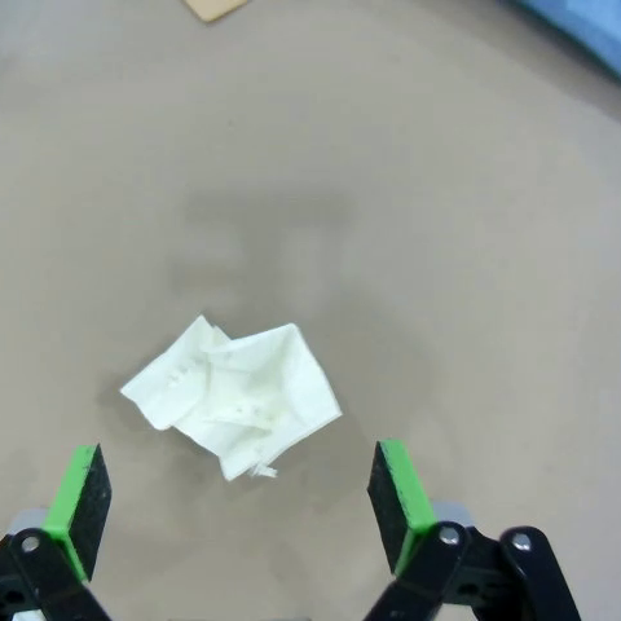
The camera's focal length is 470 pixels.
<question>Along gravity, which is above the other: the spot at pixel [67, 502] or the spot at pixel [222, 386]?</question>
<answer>The spot at pixel [67, 502].</answer>
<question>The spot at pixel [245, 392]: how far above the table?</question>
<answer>2.1 cm.</answer>
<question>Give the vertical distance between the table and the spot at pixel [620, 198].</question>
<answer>0.0 cm.</answer>
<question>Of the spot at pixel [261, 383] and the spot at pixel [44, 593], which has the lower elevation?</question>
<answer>The spot at pixel [261, 383].</answer>
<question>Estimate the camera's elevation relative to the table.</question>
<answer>22.8 cm.</answer>
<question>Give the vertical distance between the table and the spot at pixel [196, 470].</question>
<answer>0.0 cm.</answer>
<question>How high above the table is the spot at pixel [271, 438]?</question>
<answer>2.1 cm.</answer>
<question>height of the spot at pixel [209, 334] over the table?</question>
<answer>2.1 cm.</answer>
